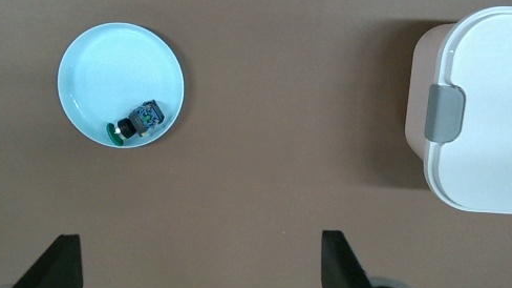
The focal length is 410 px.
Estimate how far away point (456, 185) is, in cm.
46.8
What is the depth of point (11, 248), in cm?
66.2
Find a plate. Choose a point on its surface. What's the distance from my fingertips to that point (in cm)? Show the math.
Where the fingertips would meet: pixel (204, 240), depth ≈ 16.4 cm
Plate: pixel (115, 77), depth ≈ 60.3 cm
Forward = object depth − fingertip depth = 60.3 − 16.4 = 43.9 cm
Right of the fingertips ≈ -15.9 cm
Down from the fingertips ≈ -7.6 cm
Straight-line distance = √(forward² + right² + down²) = √(43.9² + (-15.9)² + (-7.6)²) = 47.3 cm
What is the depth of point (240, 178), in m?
0.63
